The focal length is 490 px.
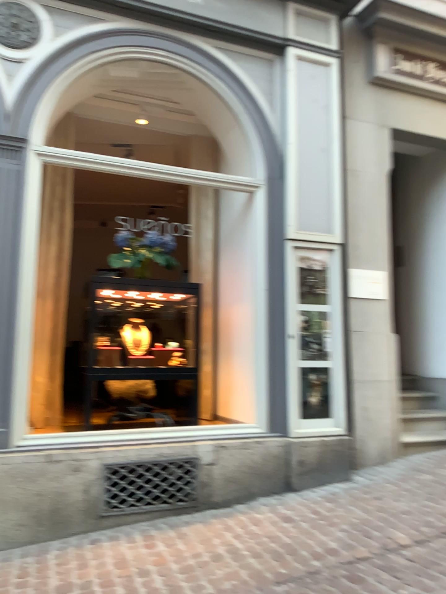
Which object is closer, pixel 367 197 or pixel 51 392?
pixel 51 392

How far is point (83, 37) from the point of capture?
3.73 metres

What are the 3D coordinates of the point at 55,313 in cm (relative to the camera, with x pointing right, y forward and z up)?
(-140, 413, -19)

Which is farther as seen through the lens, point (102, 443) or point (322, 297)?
point (322, 297)

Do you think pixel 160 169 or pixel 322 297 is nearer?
pixel 160 169

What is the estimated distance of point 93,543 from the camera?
3.01 meters

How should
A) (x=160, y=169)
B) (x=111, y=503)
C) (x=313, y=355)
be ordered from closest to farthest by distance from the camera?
(x=111, y=503) → (x=160, y=169) → (x=313, y=355)

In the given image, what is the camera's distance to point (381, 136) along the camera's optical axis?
446 cm

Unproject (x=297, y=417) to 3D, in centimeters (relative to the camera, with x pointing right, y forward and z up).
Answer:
(61, 400, -103)

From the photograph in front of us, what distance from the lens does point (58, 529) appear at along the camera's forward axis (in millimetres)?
3135

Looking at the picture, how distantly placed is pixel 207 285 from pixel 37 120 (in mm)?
1924

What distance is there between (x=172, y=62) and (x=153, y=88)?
1.20ft

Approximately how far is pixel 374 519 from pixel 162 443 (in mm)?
1492

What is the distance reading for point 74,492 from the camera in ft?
10.6

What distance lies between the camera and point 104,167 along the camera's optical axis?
367cm

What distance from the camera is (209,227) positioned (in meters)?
4.68

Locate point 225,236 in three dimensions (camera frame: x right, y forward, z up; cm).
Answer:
(3, 460, 50)

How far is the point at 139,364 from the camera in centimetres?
413

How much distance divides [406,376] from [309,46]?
10.1ft

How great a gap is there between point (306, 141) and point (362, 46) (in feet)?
3.31

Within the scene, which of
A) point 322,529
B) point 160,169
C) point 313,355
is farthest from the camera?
point 313,355

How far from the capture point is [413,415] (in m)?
4.36

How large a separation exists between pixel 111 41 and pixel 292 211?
193 cm
